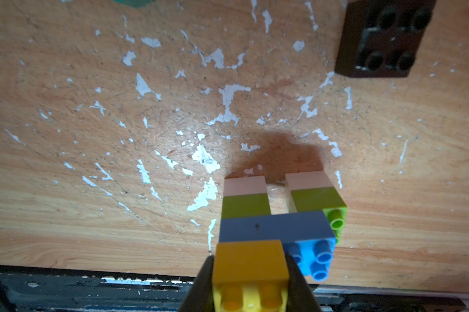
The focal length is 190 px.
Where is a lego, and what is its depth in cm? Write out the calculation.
Position in the image: (249, 273)
Edges: (212, 285), (287, 285)
Size in the image = 287 - 212 = 75 px
Physical size ≈ 3.0 cm
Depth = focal length · physical size / size in the image = 190 · 3.0 / 75 = 7.6 cm
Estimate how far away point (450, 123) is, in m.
0.135
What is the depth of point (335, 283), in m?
0.235
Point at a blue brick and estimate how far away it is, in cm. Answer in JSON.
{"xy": [303, 230], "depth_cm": 10.4}
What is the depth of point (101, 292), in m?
0.221
